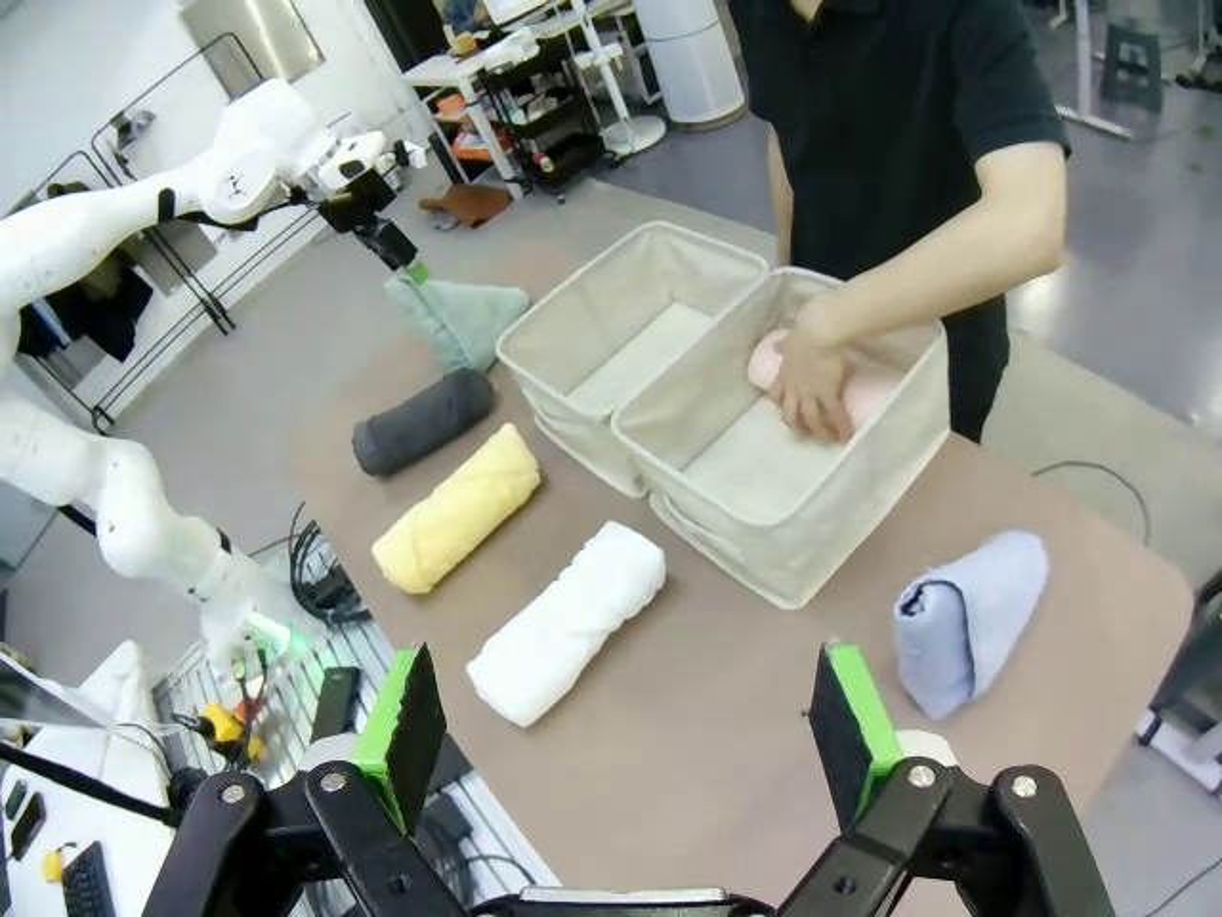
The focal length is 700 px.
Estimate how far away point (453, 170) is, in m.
3.53
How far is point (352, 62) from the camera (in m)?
3.60
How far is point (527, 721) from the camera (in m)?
0.62
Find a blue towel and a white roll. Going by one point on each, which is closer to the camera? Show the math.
Blue towel: at (961, 619), depth: about 43.4 cm
White roll: at (531, 660), depth: about 61.7 cm
Comparison: 43.4 < 61.7
Answer: blue towel
